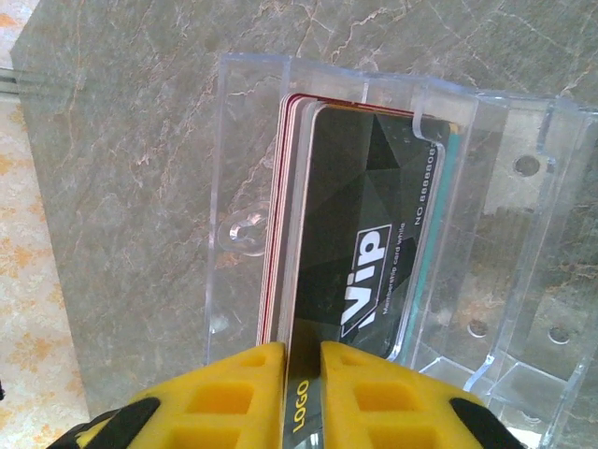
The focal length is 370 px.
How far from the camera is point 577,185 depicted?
13.0 cm

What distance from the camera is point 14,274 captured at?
534mm

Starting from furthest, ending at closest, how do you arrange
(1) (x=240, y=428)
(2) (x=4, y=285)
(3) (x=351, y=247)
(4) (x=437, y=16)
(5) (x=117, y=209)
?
(2) (x=4, y=285) → (5) (x=117, y=209) → (4) (x=437, y=16) → (3) (x=351, y=247) → (1) (x=240, y=428)

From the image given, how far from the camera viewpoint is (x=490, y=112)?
0.473 feet

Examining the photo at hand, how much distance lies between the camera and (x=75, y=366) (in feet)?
1.896

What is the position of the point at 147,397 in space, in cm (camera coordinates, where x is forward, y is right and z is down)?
(6.4, -2.8, 3.1)

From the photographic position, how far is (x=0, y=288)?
0.521m

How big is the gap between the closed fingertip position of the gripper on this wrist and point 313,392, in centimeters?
0.9

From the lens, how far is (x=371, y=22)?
0.169 meters

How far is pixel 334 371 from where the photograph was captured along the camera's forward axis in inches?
2.89

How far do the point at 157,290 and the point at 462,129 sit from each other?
28.9 cm

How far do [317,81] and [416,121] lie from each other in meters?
0.103

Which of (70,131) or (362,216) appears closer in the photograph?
(362,216)

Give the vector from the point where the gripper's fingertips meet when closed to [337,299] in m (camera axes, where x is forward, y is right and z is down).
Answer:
(-0.001, 0.008, -0.015)

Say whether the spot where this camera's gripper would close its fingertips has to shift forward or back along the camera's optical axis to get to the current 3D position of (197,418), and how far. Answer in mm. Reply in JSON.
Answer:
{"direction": "back", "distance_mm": 35}

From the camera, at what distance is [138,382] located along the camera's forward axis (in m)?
0.390

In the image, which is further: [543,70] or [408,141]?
[543,70]

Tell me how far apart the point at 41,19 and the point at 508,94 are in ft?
1.627

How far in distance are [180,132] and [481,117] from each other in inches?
8.30

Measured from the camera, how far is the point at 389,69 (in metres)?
0.168

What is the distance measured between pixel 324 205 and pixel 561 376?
5.17 inches

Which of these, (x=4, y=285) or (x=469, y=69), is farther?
(x=4, y=285)

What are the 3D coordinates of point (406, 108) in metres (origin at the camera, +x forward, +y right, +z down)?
(0.165, 0.047, -0.051)

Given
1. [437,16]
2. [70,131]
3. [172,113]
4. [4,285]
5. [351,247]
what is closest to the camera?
[351,247]

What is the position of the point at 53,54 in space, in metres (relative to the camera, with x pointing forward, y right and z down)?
(0.404, -0.278, -0.186)

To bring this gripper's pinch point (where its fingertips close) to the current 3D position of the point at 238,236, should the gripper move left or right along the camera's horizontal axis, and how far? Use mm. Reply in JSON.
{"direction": "left", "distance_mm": 44}

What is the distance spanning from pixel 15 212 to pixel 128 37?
401 millimetres
